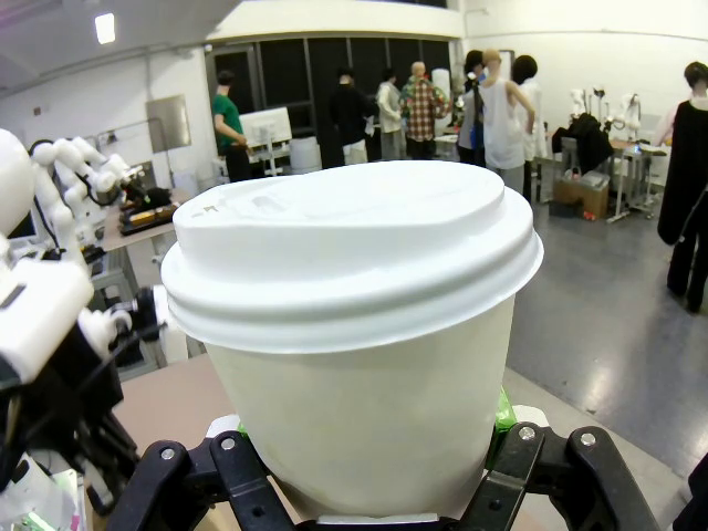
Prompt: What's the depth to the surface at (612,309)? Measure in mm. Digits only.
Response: 2352

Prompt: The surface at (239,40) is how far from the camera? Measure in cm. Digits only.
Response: 545.6

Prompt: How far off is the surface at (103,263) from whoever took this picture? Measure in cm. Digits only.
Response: 193.7

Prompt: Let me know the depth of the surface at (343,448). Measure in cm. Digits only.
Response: 7.9

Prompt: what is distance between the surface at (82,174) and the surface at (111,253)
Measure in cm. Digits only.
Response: 50.8

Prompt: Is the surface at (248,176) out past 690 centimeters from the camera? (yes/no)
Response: no

